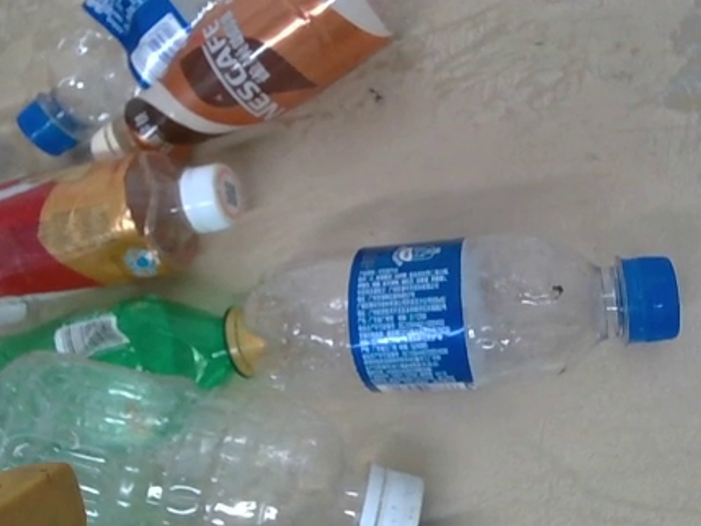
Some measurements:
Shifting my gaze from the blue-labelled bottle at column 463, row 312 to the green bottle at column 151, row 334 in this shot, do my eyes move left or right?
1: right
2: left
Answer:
2: left
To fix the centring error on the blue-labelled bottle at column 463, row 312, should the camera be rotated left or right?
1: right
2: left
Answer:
1: right
